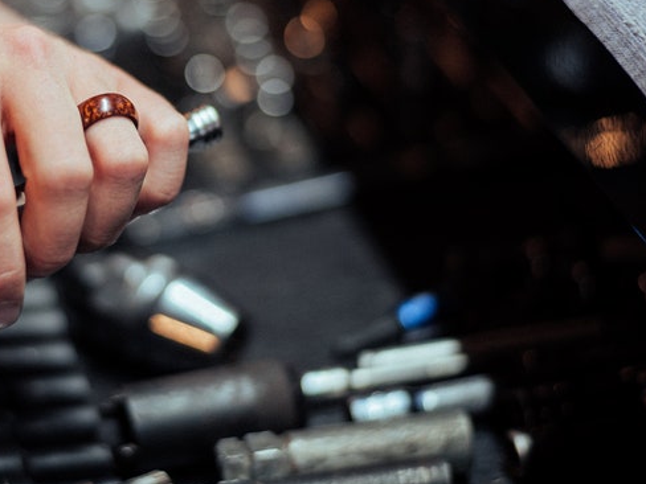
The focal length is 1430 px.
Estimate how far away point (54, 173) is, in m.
0.399
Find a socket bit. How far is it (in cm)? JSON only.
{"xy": [350, 446], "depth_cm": 42.1}
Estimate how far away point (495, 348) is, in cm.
46.4
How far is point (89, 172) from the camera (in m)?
0.402
